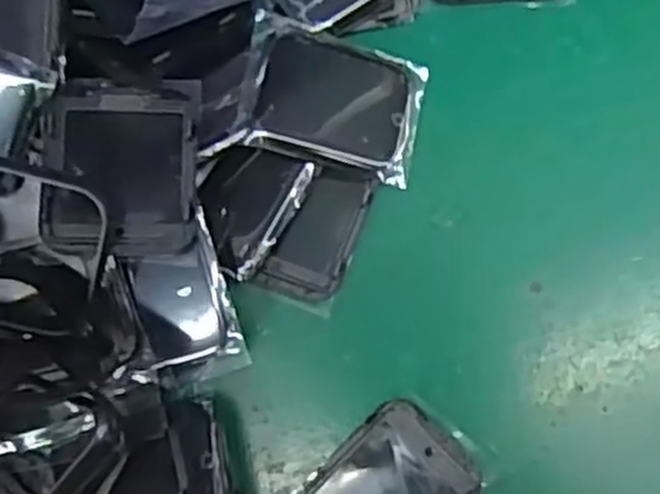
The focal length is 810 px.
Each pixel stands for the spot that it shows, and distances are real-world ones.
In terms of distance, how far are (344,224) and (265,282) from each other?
2.5 cm

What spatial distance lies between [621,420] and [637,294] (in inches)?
1.32

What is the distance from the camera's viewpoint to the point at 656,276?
0.203 meters

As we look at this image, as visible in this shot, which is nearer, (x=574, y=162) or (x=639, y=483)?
(x=639, y=483)

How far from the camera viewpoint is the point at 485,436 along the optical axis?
0.197 metres

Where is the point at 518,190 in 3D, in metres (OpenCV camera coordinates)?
(0.050, -0.015, 0.210)

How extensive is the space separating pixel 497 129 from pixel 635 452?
9.2 cm

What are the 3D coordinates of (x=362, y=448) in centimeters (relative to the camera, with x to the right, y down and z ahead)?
(0.8, 5.0, 19.7)

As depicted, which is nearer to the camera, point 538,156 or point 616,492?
point 616,492

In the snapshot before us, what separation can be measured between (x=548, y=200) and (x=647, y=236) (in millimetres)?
28

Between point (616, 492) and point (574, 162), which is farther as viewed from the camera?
point (574, 162)

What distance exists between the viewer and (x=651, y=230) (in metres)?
0.205

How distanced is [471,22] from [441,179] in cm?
4.4

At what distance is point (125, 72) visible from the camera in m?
0.200

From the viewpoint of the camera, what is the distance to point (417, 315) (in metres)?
0.203

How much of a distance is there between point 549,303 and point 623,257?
0.94 inches

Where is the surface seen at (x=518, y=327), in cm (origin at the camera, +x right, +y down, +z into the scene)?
(4.9, 2.1, 20.2)

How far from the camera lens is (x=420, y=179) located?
21.0 centimetres

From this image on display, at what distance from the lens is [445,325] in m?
0.202

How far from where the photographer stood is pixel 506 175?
0.692 ft

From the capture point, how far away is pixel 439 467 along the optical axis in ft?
0.640
